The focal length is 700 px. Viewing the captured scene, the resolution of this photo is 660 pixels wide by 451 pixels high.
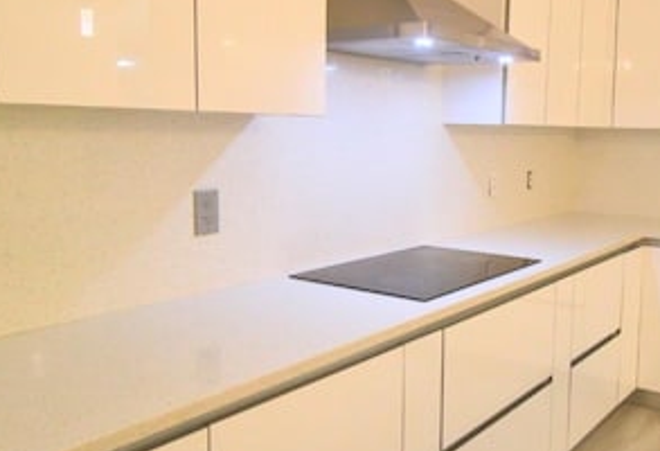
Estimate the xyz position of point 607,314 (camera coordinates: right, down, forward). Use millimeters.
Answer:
(1176, 376, 2838)

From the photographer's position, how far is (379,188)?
99.8 inches

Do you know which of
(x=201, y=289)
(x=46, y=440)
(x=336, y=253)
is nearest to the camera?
(x=46, y=440)

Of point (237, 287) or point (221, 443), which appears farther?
point (237, 287)

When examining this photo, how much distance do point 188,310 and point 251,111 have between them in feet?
1.71

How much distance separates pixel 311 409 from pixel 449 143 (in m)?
1.71

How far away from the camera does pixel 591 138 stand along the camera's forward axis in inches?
155

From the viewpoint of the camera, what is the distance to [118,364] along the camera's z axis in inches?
54.3

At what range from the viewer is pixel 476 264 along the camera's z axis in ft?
7.54

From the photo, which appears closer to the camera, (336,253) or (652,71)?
(336,253)

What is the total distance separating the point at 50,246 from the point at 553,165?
284 centimetres

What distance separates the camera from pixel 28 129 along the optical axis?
1.55m

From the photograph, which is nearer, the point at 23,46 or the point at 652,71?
the point at 23,46

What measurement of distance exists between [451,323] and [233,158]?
76cm

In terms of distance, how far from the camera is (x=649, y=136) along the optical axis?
12.2 feet

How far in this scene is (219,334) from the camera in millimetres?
1564

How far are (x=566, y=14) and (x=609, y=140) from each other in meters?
1.15

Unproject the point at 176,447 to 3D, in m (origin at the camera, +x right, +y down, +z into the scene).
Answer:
(-0.25, 0.37, 1.20)

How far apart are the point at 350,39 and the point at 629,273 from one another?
1.81 meters

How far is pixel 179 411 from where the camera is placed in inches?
46.3

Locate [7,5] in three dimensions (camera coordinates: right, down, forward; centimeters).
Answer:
(-51, -36, 119)

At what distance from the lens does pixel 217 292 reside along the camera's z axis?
1.96m

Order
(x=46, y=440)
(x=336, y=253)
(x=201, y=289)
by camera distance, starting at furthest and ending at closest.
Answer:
(x=336, y=253)
(x=201, y=289)
(x=46, y=440)
